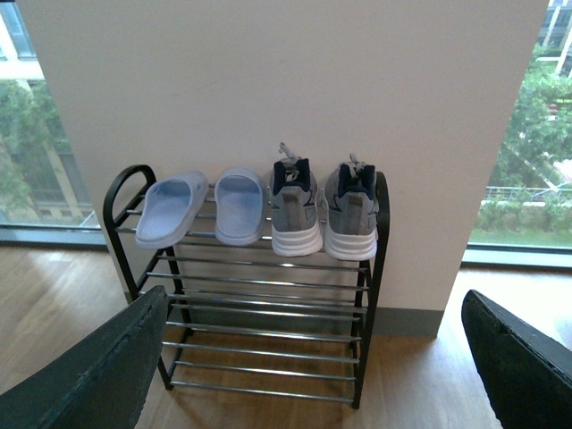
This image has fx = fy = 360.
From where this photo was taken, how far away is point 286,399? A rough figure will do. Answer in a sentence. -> Measured from the camera, point 286,399 is 89 cm away.
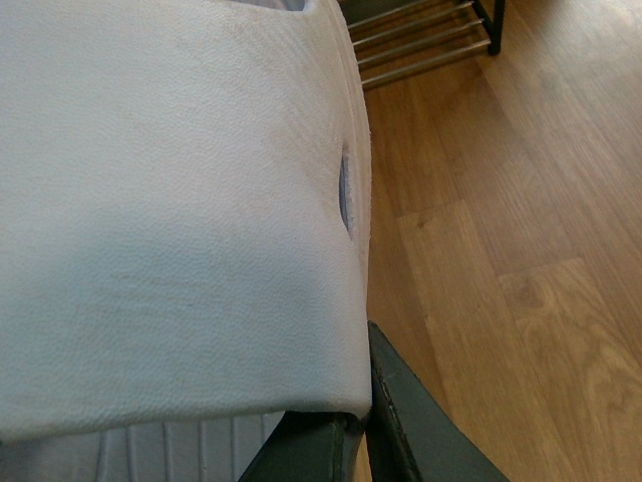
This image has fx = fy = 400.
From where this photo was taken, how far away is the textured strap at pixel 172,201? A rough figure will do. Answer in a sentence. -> Measured from the camera, the textured strap at pixel 172,201 is 6 cm away.
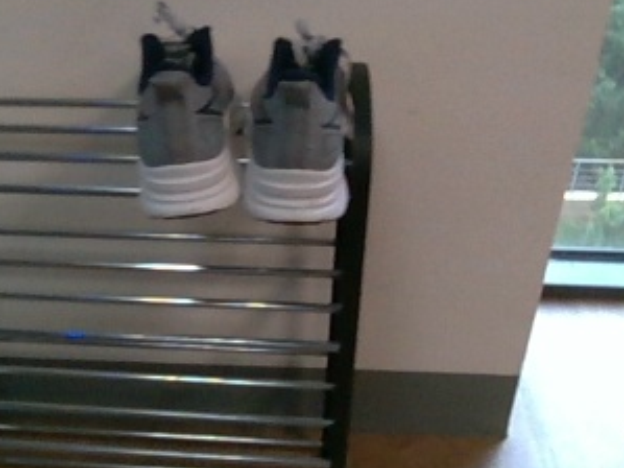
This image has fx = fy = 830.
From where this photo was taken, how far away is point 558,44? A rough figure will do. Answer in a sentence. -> Measured from the camera, point 558,44 is 74 cm away.
